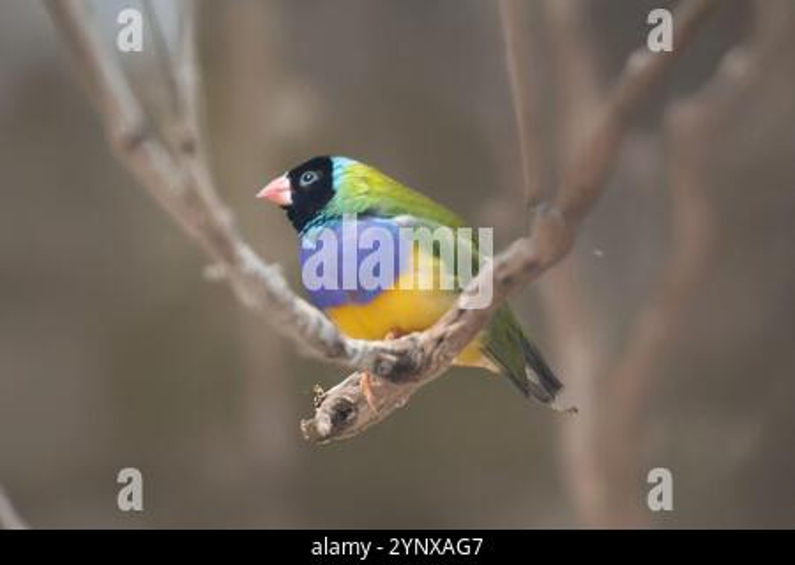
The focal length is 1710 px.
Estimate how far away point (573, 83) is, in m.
0.74
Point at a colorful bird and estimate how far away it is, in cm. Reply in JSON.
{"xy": [396, 276], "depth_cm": 55.7}
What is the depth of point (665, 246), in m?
0.74
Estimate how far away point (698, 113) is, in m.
0.68
